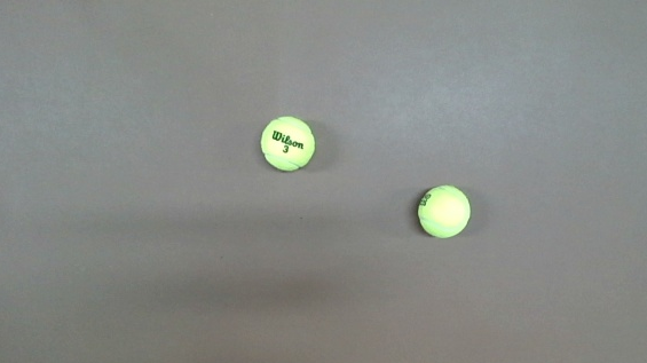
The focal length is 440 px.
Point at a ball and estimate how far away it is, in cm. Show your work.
Pixel: (444, 210)
Endpoints: (418, 211), (470, 211)
Size in the image = 470 − 418 = 52 px
Real size ≈ 6.6 cm
Distance from the camera = focal length × real size ÷ size in the image = 440 × 6.6 ÷ 52 = 55.8 cm
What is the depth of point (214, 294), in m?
0.653
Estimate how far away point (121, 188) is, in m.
0.621
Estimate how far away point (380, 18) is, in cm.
57.6
